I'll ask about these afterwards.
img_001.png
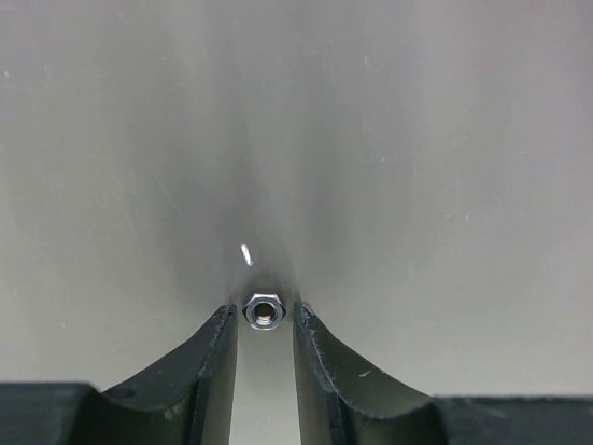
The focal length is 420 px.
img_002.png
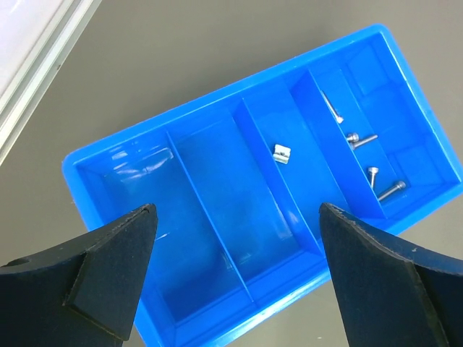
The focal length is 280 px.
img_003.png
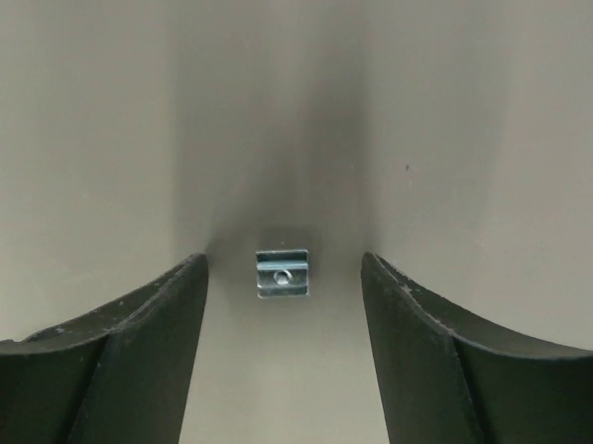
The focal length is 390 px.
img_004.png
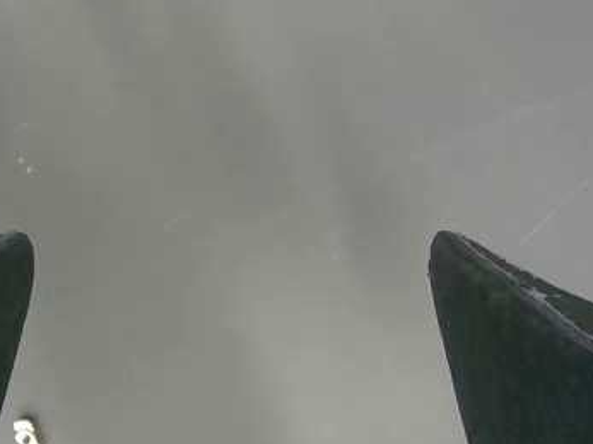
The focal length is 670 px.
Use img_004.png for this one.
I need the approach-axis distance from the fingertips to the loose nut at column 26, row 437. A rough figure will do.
about 1 centimeter
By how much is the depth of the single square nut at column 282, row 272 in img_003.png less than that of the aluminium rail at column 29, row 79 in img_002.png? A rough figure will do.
19 centimeters
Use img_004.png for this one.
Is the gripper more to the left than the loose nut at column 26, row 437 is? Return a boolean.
false
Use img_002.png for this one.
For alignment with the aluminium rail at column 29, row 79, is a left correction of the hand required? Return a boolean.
true
